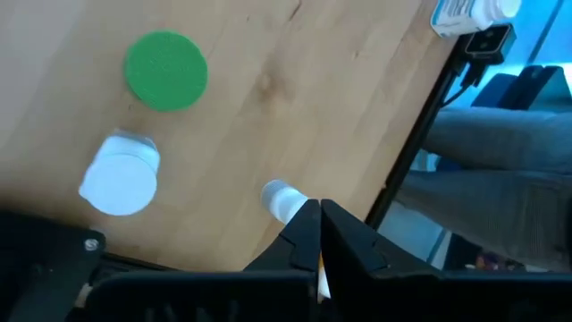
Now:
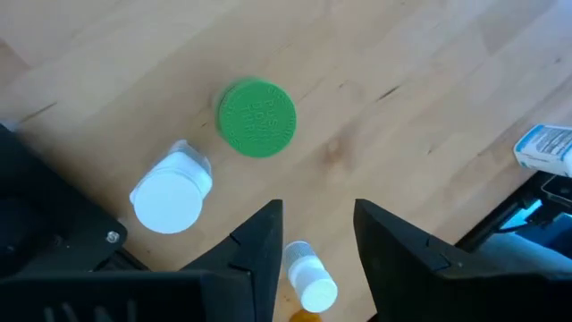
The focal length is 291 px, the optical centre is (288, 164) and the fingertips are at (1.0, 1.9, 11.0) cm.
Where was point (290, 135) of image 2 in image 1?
[205, 74]
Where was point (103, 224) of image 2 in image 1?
[76, 236]
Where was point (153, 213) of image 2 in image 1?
[110, 199]
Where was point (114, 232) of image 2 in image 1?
[91, 239]
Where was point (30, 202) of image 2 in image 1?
out of view
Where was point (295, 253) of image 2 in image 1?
[270, 192]
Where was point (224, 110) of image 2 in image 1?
[130, 73]
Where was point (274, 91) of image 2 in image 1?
[170, 37]
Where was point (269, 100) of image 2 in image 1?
[168, 47]
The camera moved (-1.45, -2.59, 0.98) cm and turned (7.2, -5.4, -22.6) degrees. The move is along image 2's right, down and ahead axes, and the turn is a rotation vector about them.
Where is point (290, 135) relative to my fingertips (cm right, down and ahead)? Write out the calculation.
Match in image 1: (205, 74)
Lens distortion: small
With the camera's turn undone = (205, 74) rotated by (-7.2, 5.4, 22.6) degrees = (267, 95)
Disparity in y = 95 - 135 = -40 px
Pixels from centre = 95 - 164 = -69 px
Depth = (focal length * move down - pixels from centre * move ahead) / disparity = (291 * (-2.59) - (-69) * 0.98) / (-40) = (-753.69 - (-67.62)) / (-40) = -686.07 / (-40) = 17.2 cm
Right of the camera = (x - centre x) * depth / focal length = (290 - 288) * 17.2 / 291 = 0.1 cm
Down from the camera = (y - centre y) * depth / focal length = (135 - 164) * 17.2 / 291 = -1.7 cm
From the fingertips = (right, down, depth) - fingertips = (0.1, -1.7, 17.2) - (1.0, 1.9, 11.0) = (-0.9, -3.6, 6.2) cm
Is that point where the fingertips would close? no
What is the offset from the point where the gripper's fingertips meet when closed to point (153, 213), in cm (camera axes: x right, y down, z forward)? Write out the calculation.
Match in image 1: (110, 199)
Lens distortion: small
With the camera's turn undone = (110, 199) rotated by (-7.2, 5.4, 22.6) degrees = (137, 170)
Disparity in y = 170 - 213 = -43 px
Pixels from centre = 170 - 164 = 6 px
Depth = (focal length * move down - pixels from centre * move ahead) / disparity = (291 * (-2.59) - 6 * 0.98) / (-43) = (-753.69 - 5.88) / (-43) = -759.57 / (-43) = 17.7 cm
Right of the camera = (x - centre x) * depth / focal length = (153 - 288) * 17.7 / 291 = -8.2 cm
Down from the camera = (y - centre y) * depth / focal length = (213 - 164) * 17.7 / 291 = 3.0 cm
From the fingertips = (right, down, depth) - fingertips = (-8.2, 3.0, 17.7) - (1.0, 1.9, 11.0) = (-9.2, 1.1, 6.7) cm
Is that point where the fingertips would close? no
